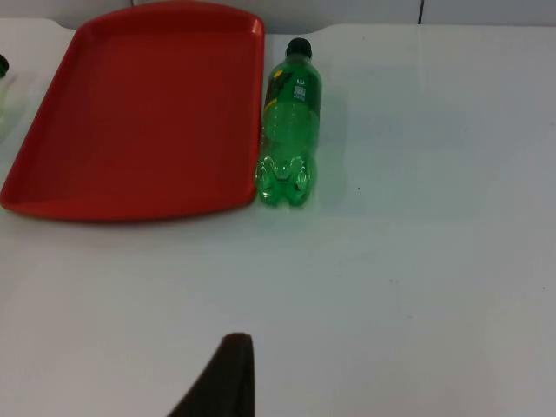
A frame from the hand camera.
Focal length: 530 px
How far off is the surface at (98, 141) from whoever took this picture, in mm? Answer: Depth: 593 millimeters.
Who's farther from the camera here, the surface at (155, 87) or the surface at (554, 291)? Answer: The surface at (155, 87) is farther.
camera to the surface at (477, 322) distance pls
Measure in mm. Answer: The surface at (477, 322) sits about 426 millimeters away.
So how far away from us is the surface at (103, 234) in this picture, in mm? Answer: Roughly 507 millimeters from the viewpoint.
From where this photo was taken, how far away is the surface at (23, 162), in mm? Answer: Looks like 564 millimeters.
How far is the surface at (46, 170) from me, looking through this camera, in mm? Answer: It's about 566 millimeters away.
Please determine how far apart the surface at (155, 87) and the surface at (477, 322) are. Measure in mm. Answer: Approximately 457 millimeters.
